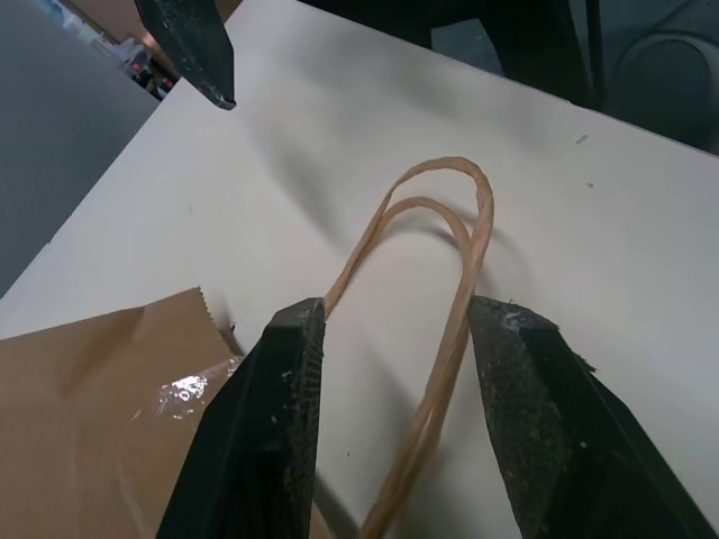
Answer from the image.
Query: What's the distance from my viewpoint to the surface at (660, 80) (centimetres)? Number only.
Result: 26
Query: How far into the scene is the surface at (316, 208), counting from the camera (centimetres)? Number only.
Result: 21
Query: What's the range from the camera to the surface at (58, 458) (centimetres)? Number only.
Result: 14
Query: Depth ordering question: the surface at (21, 370) in front of the surface at (391, 51) relative to the camera? Reply YES or NO.
Result: YES
Query: What distance is the surface at (296, 135) from the camera at (centimetres)? Number only.
Result: 26
Query: If I'm looking through this camera, how far away is the surface at (397, 127) (centimetres)? Number only.
Result: 20
Query: How long would a straight line from the surface at (660, 80) to the surface at (397, 127) be (centimetres)? Number only.
Result: 18
Query: Judging from the image, how far is the surface at (316, 208) from the surface at (296, 135) (centimetres)? Number only.
Result: 7
